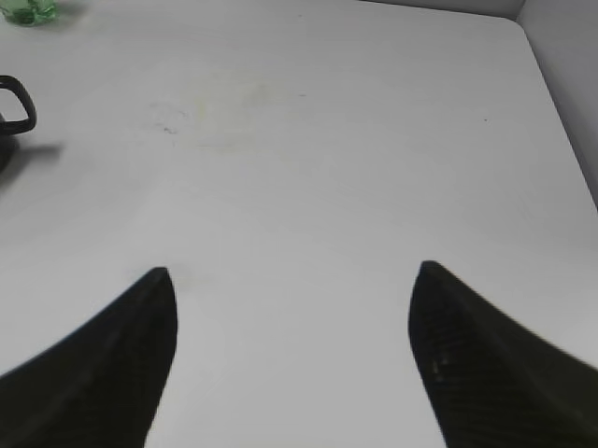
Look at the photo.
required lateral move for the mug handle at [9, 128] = Left
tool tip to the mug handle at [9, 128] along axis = 11 in
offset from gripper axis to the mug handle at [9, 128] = Left: 9 in and down: 1 in
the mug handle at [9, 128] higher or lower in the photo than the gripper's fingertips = Higher
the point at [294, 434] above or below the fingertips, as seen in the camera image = Below
